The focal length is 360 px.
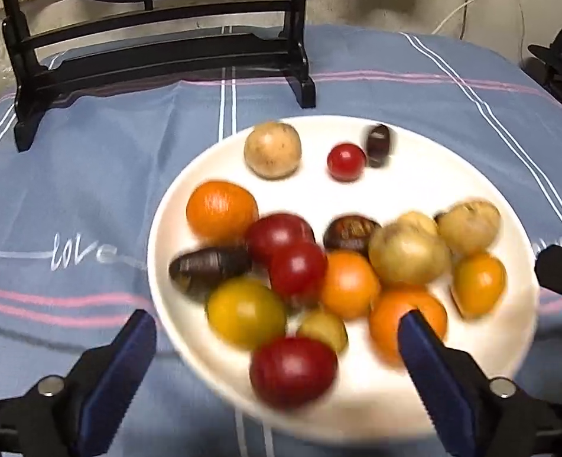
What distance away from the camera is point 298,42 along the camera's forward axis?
38.2 cm

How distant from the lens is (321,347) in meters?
0.15

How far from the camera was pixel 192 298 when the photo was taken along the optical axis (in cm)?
19.8

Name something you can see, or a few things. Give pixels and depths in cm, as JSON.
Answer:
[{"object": "red fruit", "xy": [296, 269], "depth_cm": 17.6}, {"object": "white plate", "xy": [424, 172], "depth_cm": 28.5}]

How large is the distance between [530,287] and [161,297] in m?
0.22

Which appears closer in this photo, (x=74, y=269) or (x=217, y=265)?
(x=217, y=265)

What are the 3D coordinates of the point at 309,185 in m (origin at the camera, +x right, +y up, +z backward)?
(0.023, 0.034, -0.286)

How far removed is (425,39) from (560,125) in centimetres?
27.4

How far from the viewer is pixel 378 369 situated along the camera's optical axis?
0.615 feet

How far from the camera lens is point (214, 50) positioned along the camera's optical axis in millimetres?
389

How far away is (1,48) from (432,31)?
1417 millimetres

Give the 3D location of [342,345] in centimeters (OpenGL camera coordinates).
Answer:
(3.2, -6.1, -18.0)

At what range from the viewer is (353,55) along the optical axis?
0.47 metres

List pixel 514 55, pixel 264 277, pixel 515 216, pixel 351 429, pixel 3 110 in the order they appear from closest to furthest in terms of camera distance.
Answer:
1. pixel 351 429
2. pixel 264 277
3. pixel 515 216
4. pixel 3 110
5. pixel 514 55

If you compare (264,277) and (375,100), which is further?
(375,100)

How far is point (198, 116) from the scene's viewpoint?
363mm

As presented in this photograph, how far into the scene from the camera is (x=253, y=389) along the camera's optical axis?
0.499 ft

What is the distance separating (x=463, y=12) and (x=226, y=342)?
1.21 metres
